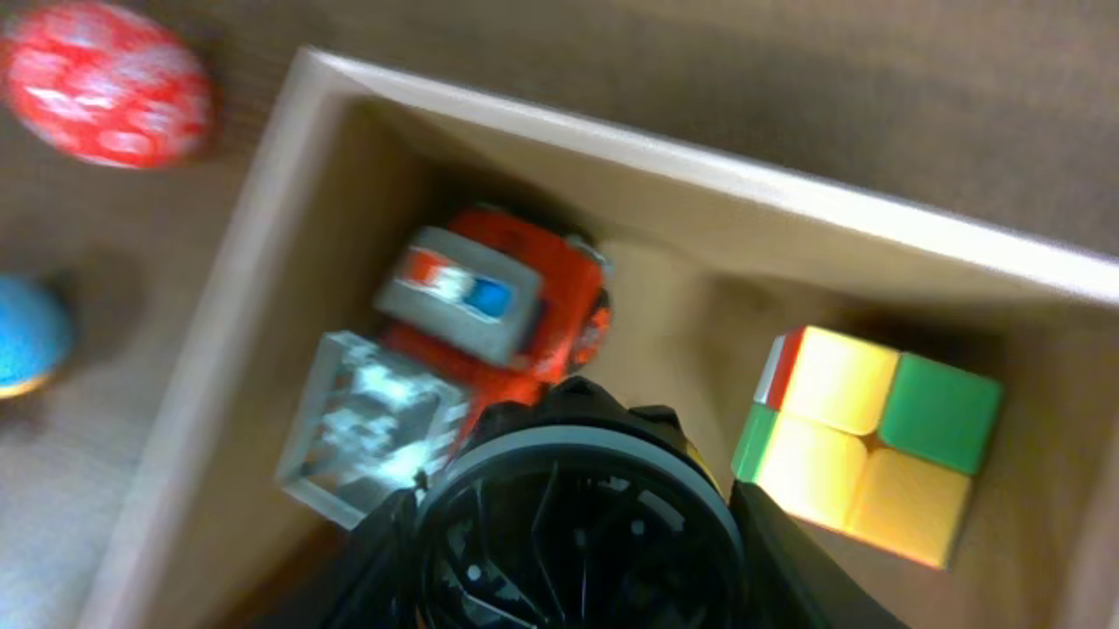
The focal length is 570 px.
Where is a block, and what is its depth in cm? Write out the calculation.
Position in the image: (941, 404)
Edge pixels: (925, 458), (955, 368)
Apparent size = √((955 − 925)² + (458 − 368)²) = 95 px
Physical size ≈ 2.5 cm
Depth = focal length × physical size ÷ apparent size = 570 × 2.5 ÷ 95 = 15.0 cm
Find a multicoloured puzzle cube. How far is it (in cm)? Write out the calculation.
Position in the image: (871, 418)
Edge pixels: (833, 528), (895, 350)
Apparent size = √((895 − 833)² + (528 − 350)²) = 188 px
Physical size ≈ 5.2 cm
Depth = focal length × physical size ÷ apparent size = 570 × 5.2 ÷ 188 = 15.8 cm
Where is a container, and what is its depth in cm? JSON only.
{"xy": [756, 250], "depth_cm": 16.8}
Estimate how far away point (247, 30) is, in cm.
28.5
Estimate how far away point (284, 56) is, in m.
0.28
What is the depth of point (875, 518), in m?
0.15
